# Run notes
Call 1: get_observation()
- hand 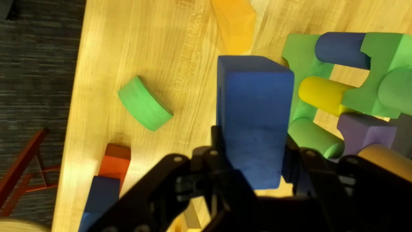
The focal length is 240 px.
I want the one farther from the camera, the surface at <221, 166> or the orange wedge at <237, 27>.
the orange wedge at <237, 27>
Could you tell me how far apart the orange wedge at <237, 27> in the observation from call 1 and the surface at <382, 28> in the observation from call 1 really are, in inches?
I'd say 11.6 inches.
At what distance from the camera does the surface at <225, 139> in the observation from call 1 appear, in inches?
Maybe 5.4 inches.
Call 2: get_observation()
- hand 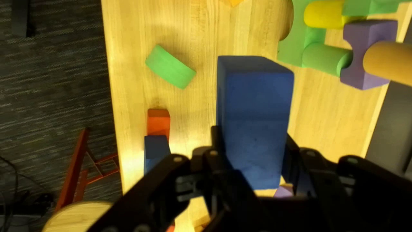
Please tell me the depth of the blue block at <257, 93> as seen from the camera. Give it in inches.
Depth: 5.0 inches.
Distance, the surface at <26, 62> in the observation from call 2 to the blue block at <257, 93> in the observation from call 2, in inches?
It's about 55.5 inches.
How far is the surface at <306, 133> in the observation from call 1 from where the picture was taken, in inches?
Estimated at 12.2 inches.
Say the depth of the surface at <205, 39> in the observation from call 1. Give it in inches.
Around 13.6 inches.
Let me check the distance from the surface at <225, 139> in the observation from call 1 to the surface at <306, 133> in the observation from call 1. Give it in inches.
That's roughly 8.3 inches.
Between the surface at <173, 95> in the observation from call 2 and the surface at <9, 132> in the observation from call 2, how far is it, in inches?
51.7 inches or so.
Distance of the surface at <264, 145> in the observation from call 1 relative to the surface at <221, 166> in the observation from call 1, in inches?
I'd say 1.5 inches.
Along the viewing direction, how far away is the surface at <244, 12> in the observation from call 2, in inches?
The camera is 15.6 inches from the surface at <244, 12> in the observation from call 2.
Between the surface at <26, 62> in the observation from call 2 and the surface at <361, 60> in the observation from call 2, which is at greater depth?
The surface at <26, 62> in the observation from call 2 is the more distant one.
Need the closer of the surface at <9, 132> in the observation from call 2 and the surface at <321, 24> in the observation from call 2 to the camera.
The surface at <321, 24> in the observation from call 2 is the nearer one.
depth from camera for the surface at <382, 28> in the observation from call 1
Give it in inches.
It's about 16.3 inches away.
